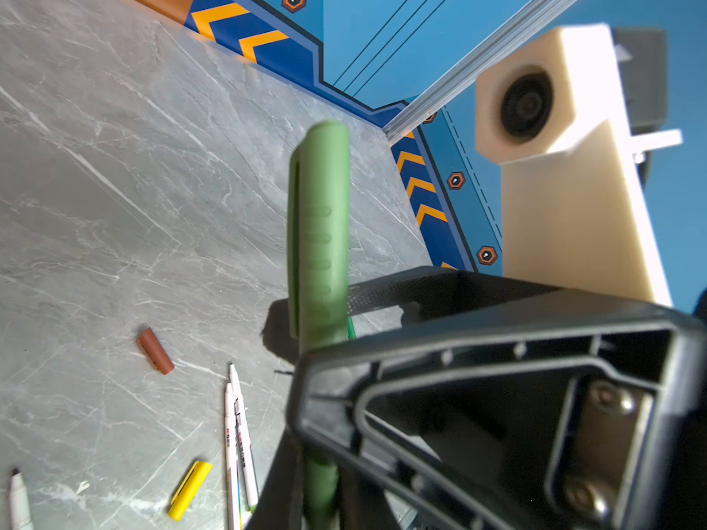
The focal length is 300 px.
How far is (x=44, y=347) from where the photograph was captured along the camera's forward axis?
0.20 meters

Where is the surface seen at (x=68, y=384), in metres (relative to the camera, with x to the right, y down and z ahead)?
(-0.221, 0.086, 0.208)

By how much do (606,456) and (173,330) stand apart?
1.018 ft

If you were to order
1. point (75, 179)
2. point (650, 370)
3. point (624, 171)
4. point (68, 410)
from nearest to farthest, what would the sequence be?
point (650, 370), point (624, 171), point (68, 410), point (75, 179)

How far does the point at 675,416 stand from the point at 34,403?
328 mm

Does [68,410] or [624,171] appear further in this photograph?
[68,410]

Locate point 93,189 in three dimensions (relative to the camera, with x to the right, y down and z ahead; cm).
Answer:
(-25.4, -6.9, 26.1)

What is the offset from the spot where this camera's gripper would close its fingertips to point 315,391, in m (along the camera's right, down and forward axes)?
(0.004, -0.026, -0.037)

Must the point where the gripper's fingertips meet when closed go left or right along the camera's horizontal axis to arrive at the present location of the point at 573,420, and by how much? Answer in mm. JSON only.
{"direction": "right", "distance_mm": 61}

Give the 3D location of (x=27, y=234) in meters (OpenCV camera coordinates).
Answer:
(-0.269, -0.024, 0.216)

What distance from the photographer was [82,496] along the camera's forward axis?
0.20 metres

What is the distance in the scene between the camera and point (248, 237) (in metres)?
0.38

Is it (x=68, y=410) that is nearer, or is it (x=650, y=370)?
(x=650, y=370)

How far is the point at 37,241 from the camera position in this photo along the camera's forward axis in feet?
0.72

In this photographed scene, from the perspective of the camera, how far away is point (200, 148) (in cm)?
37.0

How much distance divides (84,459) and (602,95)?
1.132ft

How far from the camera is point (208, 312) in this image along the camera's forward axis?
12.14 inches

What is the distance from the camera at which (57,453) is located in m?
0.19

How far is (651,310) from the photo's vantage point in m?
0.07

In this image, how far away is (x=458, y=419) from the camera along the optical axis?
0.12 metres

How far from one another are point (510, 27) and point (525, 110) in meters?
0.79

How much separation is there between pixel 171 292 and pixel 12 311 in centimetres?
11.4

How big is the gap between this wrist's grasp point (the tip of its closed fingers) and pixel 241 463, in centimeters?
25.3

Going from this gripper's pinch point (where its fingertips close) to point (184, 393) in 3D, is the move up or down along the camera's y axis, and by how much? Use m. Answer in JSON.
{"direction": "down", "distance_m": 0.064}

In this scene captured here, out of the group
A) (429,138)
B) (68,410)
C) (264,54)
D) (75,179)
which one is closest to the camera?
(68,410)

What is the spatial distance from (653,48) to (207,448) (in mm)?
360
